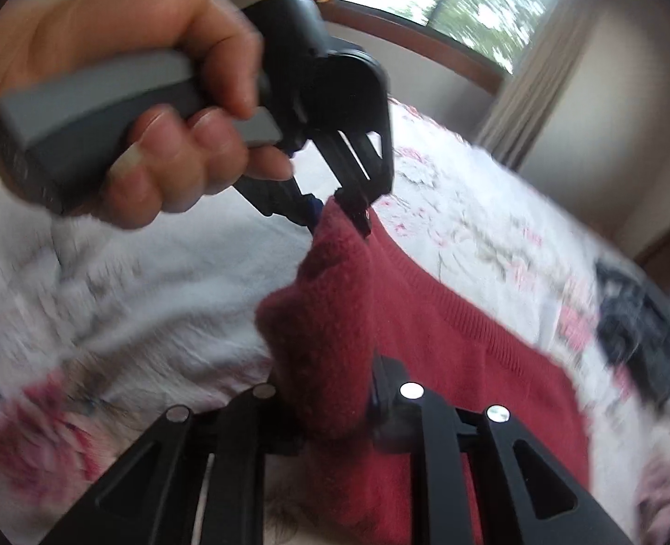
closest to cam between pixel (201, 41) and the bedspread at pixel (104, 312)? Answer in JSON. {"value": "pixel (201, 41)"}
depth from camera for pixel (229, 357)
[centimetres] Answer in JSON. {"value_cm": 20.8}
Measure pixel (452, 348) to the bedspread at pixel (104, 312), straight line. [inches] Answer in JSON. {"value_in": 13.9}
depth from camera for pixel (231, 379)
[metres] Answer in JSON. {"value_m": 0.193}
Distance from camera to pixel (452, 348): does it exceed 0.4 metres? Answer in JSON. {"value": false}
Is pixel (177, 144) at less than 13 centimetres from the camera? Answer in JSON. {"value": true}
